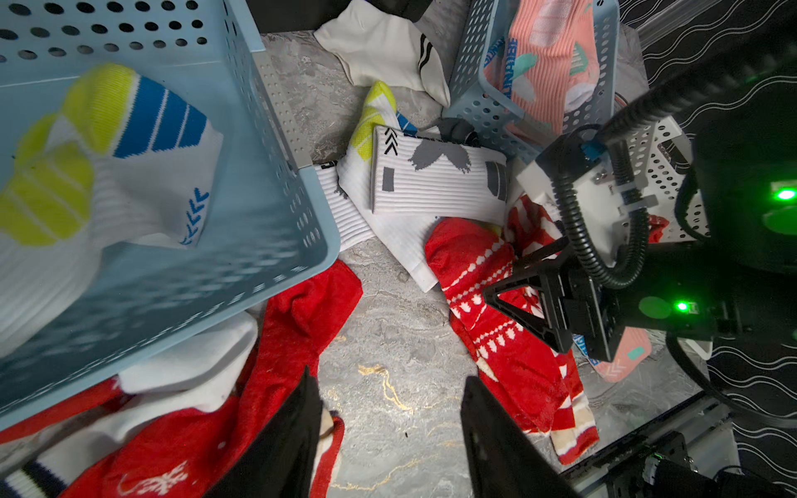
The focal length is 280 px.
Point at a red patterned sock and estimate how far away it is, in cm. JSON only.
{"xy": [469, 258], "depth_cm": 27.5}
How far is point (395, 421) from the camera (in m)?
0.275
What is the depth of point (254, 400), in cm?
19.0
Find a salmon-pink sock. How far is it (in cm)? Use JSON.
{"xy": [552, 71], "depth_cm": 35.4}
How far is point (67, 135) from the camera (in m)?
0.159
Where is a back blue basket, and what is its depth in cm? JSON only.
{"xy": [159, 294], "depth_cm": 21.1}
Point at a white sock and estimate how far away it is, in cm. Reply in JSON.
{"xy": [383, 49], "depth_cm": 32.0}
